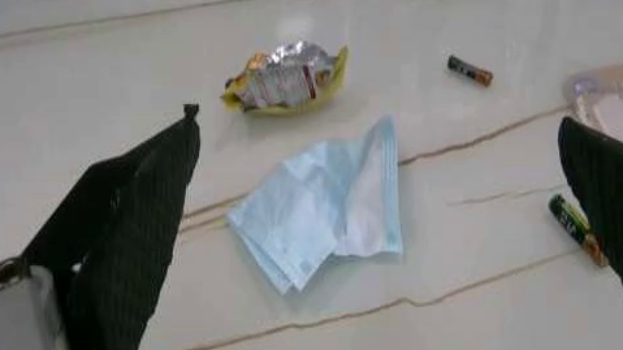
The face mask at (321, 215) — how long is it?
11.7 centimetres
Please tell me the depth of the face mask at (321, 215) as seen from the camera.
28.7 centimetres
